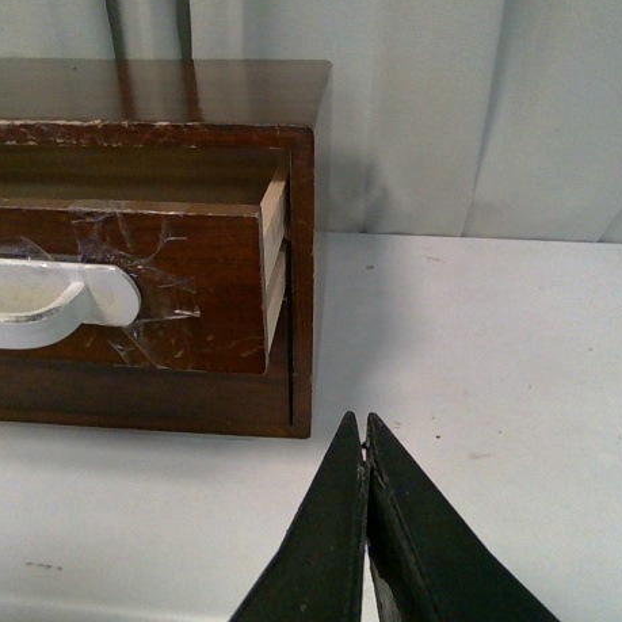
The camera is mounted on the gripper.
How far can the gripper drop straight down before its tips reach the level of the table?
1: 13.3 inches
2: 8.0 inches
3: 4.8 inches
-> 2: 8.0 inches
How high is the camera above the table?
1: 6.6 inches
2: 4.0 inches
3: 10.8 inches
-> 3: 10.8 inches
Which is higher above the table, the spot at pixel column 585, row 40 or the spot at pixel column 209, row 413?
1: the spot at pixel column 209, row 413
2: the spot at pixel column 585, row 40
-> 2: the spot at pixel column 585, row 40
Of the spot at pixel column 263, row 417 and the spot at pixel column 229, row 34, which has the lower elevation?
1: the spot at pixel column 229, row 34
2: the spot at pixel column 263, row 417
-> 2: the spot at pixel column 263, row 417
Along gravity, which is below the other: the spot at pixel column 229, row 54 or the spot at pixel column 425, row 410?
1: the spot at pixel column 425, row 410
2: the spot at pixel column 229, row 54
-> 1: the spot at pixel column 425, row 410
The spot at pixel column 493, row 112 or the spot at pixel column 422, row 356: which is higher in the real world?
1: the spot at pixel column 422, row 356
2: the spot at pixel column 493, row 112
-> 2: the spot at pixel column 493, row 112
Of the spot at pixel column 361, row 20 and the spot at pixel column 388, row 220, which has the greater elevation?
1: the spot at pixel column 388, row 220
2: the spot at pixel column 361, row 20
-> 2: the spot at pixel column 361, row 20
